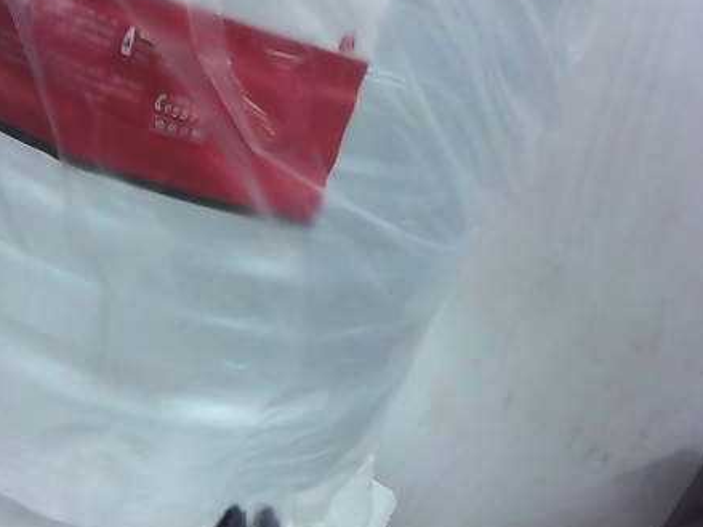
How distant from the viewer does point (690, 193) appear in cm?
41.9

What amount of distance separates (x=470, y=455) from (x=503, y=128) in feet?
1.02

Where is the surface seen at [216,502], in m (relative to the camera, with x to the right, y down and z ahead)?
(-0.054, 0.096, 0.296)

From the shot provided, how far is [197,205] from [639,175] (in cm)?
29.6

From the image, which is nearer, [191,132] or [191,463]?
[191,132]

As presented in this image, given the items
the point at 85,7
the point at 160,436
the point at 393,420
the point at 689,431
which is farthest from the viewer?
the point at 393,420

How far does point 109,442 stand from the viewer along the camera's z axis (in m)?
0.26

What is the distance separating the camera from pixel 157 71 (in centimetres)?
20.4

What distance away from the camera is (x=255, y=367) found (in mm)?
259

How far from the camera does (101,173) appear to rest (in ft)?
0.72

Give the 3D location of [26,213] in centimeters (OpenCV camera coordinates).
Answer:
(-10.6, -1.6, 23.2)

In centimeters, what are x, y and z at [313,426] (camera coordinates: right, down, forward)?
(-1.5, 6.5, 29.2)

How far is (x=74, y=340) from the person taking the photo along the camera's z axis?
0.24 meters

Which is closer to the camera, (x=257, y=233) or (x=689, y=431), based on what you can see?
(x=257, y=233)

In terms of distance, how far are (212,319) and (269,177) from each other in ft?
0.18

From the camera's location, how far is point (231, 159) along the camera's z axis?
216mm

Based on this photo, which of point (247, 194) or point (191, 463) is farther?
point (191, 463)

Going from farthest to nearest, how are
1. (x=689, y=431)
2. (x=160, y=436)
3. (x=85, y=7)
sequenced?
1. (x=689, y=431)
2. (x=160, y=436)
3. (x=85, y=7)

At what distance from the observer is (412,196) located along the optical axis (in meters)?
0.24

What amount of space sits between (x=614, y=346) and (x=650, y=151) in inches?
4.69

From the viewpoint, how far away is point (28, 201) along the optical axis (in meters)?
0.23

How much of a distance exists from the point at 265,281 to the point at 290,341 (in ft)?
0.10

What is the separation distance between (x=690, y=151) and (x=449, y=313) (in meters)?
0.17
